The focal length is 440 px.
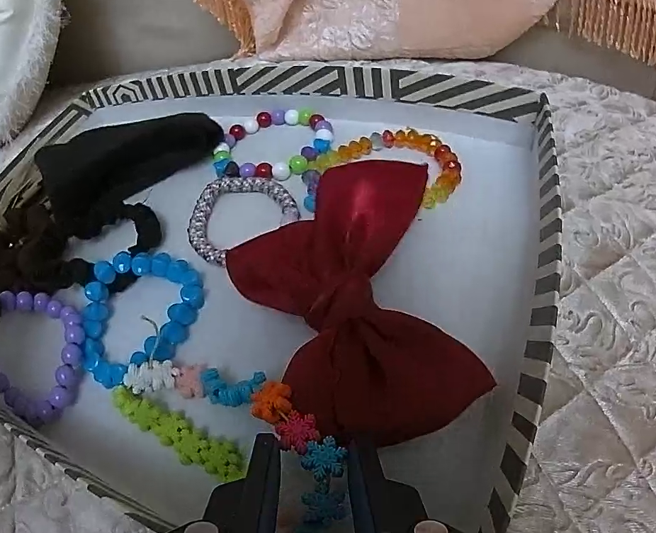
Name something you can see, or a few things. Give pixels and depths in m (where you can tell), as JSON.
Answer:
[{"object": "snowflake bead strand", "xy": [295, 427]}, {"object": "red bow", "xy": [352, 317], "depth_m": 0.132}]

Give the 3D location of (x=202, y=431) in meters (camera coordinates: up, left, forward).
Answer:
(-0.052, 0.040, 0.130)

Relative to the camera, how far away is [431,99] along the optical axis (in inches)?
7.90

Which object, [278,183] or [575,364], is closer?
[575,364]

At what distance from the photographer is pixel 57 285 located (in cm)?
17.5

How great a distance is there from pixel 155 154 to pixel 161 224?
0.138 ft

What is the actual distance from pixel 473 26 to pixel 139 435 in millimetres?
297

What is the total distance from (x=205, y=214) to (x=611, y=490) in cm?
19.1

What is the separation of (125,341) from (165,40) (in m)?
0.370

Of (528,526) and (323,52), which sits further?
(323,52)

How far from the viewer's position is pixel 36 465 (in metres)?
0.128

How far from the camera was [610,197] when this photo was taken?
0.573 feet

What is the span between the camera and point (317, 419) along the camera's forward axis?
11.9 centimetres

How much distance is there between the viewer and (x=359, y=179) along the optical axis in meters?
0.157

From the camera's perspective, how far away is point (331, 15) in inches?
11.45

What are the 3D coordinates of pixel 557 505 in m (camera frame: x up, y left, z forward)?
(-0.066, -0.068, 0.100)

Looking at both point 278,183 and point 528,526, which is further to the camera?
point 278,183

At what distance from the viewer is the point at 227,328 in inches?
5.97
